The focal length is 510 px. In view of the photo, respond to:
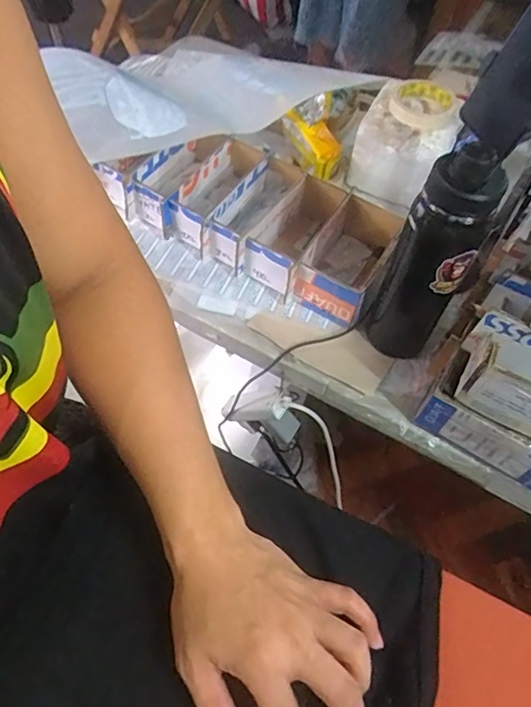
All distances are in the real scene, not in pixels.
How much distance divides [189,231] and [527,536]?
1.157 meters

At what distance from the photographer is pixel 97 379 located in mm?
347

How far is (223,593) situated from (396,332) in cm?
41.6

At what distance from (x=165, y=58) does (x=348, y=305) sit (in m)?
0.708

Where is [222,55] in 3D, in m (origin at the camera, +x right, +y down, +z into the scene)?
(-0.082, -0.566, 0.967)

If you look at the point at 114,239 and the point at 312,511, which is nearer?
the point at 114,239

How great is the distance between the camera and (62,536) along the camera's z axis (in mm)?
364

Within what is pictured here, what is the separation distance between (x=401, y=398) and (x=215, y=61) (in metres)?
0.747

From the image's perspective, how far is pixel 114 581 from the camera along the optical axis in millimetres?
362

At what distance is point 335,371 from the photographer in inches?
24.72

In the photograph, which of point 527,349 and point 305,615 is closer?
point 305,615

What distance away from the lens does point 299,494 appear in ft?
1.375

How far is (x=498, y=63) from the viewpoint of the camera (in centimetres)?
50.5

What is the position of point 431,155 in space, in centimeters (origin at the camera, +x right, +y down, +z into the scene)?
(23.7, -28.2, 72.6)

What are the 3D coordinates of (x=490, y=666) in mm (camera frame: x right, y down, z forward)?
(158, 220, 358)

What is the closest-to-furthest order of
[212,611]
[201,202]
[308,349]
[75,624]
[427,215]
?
[212,611] → [75,624] → [427,215] → [308,349] → [201,202]

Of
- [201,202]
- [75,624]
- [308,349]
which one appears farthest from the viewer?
[201,202]

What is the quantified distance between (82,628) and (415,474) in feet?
3.687

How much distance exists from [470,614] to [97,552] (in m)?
0.275

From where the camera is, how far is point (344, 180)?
0.838 meters

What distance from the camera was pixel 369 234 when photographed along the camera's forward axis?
71.6 cm

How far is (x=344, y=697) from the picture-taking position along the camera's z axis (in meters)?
0.304

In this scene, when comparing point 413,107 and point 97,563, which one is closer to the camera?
point 97,563
